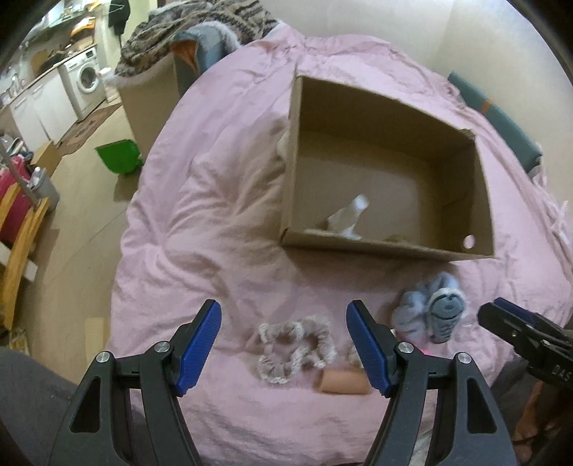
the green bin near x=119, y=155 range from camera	79 centimetres.
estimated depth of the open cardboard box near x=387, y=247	19 centimetres.
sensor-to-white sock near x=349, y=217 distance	24 centimetres.
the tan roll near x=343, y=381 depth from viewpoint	17 centimetres.
